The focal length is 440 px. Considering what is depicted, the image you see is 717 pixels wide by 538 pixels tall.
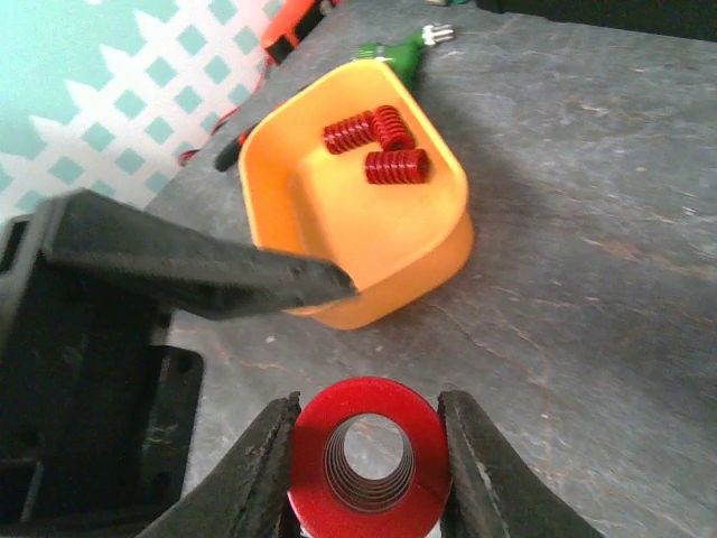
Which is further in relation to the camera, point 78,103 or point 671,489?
point 78,103

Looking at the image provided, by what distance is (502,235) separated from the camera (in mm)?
324

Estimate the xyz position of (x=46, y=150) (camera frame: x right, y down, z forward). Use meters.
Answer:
(-0.387, -0.145, 0.539)

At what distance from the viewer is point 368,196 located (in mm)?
407

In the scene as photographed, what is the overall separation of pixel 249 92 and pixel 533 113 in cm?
44.3

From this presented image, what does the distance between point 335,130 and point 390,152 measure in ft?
0.266

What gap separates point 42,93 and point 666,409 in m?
0.667

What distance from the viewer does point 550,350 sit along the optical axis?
0.272 metres

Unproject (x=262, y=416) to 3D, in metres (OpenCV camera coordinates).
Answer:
(-0.017, 0.027, 0.080)

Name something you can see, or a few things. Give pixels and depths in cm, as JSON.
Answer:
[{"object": "large spring", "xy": [417, 454], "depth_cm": 8.1}]

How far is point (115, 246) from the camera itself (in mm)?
115

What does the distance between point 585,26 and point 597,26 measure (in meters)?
0.011

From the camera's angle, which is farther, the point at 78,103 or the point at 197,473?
the point at 78,103

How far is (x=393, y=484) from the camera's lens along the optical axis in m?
0.086

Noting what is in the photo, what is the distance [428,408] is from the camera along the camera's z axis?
0.084 metres

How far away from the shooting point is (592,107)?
0.340 meters

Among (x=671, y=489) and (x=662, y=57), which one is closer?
(x=671, y=489)

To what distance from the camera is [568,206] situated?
311 millimetres
